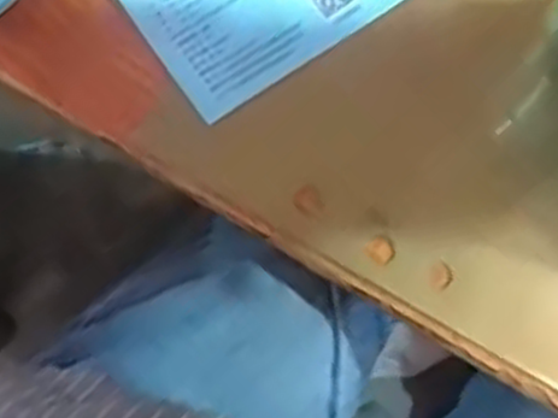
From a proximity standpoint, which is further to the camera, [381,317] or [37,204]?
[37,204]

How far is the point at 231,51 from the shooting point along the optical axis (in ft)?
1.746

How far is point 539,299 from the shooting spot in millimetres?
513

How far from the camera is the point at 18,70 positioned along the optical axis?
0.527 metres

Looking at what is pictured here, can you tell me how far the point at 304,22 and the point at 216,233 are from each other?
0.454 ft

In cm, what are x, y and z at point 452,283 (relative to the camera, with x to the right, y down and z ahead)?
(9.4, 4.0, 50.2)

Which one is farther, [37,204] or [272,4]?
[37,204]

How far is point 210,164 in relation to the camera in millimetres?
522

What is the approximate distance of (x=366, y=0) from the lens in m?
0.540

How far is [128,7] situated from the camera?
0.533 m

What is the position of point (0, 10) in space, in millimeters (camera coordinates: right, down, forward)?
(-163, -117, 529)

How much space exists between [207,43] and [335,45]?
0.075 meters

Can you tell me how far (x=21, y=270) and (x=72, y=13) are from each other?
20.04 inches

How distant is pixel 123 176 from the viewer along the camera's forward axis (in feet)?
3.248

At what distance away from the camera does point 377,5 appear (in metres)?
0.539

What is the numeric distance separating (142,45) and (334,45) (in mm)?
112

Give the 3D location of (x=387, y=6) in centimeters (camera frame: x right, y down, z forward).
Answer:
(6.4, -12.0, 54.0)

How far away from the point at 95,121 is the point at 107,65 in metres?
0.034

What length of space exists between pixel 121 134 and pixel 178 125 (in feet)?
0.109

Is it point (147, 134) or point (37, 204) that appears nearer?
point (147, 134)

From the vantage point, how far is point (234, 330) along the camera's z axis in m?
0.515
